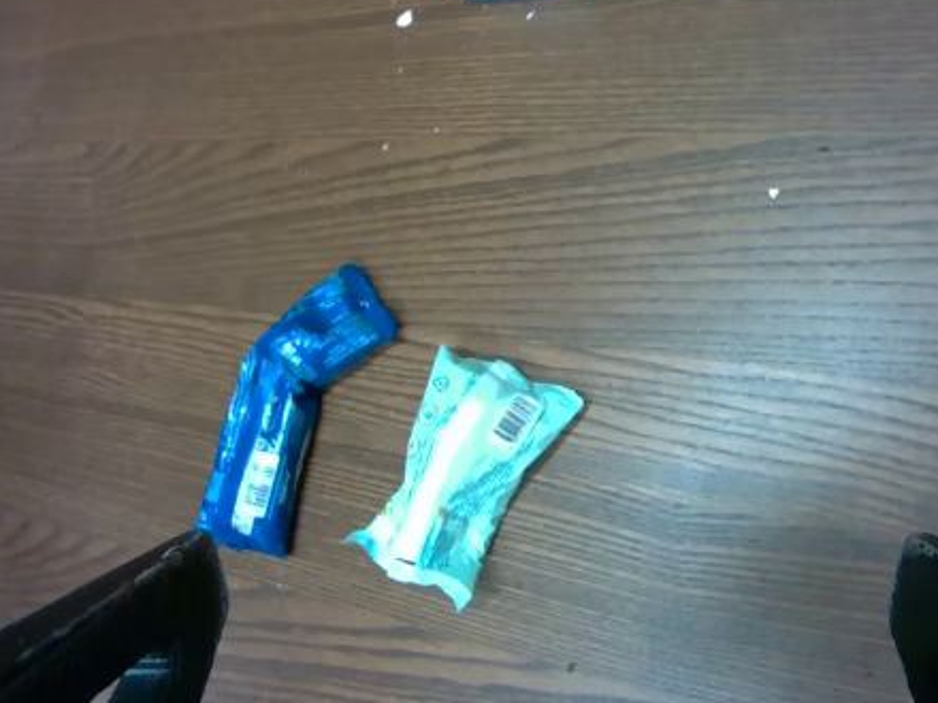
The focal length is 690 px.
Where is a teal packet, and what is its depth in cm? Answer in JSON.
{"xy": [491, 418], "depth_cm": 34.8}
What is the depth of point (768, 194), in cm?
35.6
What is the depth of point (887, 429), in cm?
31.9
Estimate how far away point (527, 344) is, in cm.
38.6
